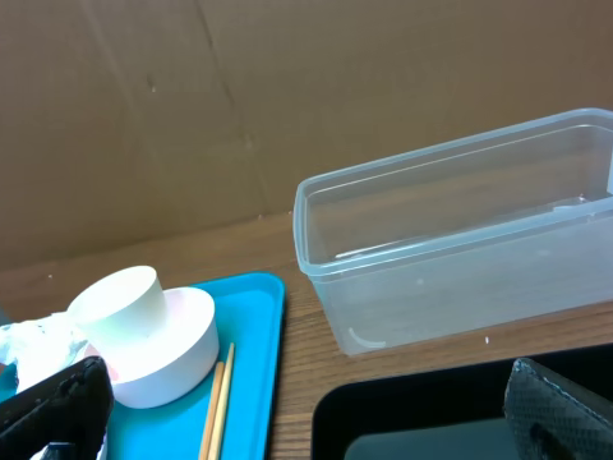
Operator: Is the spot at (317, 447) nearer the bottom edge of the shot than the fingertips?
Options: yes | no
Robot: yes
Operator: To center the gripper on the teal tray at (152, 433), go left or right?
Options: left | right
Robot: left
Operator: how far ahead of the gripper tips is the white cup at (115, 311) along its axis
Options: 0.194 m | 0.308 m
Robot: 0.194 m
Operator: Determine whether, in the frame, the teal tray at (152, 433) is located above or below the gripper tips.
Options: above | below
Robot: below
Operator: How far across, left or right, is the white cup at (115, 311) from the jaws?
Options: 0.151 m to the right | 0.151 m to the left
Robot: 0.151 m to the left
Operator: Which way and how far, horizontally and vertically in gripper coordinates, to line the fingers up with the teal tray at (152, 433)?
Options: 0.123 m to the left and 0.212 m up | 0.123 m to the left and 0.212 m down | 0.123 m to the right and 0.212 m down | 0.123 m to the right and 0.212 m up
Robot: 0.123 m to the left and 0.212 m down
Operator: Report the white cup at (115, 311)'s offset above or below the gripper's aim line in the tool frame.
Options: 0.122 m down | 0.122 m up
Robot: 0.122 m down
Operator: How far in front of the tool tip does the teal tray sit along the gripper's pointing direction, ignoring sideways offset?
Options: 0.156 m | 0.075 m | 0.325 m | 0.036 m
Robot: 0.156 m
